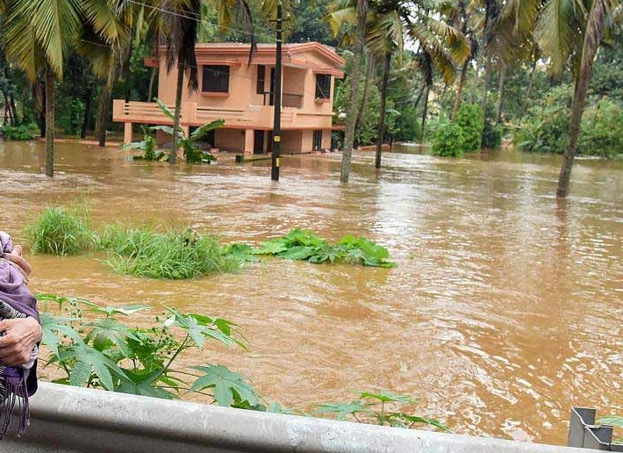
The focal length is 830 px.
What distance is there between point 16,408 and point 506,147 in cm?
5144

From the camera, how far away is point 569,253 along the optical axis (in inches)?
546

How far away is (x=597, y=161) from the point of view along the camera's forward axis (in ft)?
136

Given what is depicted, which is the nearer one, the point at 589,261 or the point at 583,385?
the point at 583,385

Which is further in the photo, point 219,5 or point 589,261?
point 219,5

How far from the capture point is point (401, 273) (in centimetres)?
1132

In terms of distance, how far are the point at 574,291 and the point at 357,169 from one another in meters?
19.3

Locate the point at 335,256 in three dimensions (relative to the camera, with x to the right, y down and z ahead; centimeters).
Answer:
(33, 42, 1159)

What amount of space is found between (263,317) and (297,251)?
330cm

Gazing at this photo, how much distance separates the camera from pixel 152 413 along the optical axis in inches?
90.7

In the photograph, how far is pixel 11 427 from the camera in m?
2.47

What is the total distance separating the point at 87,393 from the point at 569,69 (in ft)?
80.6

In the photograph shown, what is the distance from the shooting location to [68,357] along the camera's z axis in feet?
9.65

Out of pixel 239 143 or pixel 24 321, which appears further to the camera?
pixel 239 143

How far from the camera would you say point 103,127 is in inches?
1334

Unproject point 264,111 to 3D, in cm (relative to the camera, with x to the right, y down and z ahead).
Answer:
(-183, -446, 3205)

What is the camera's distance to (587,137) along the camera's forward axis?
44.1 m

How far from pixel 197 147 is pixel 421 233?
1959 cm

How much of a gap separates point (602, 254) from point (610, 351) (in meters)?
6.07

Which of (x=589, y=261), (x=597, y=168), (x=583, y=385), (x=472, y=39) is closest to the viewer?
(x=583, y=385)

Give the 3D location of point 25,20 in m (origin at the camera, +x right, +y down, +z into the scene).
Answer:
(-6.33, -4.55, 17.69)

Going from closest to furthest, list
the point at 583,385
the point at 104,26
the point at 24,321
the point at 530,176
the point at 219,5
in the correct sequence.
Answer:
1. the point at 24,321
2. the point at 583,385
3. the point at 104,26
4. the point at 219,5
5. the point at 530,176

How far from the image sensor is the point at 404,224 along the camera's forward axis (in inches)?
640
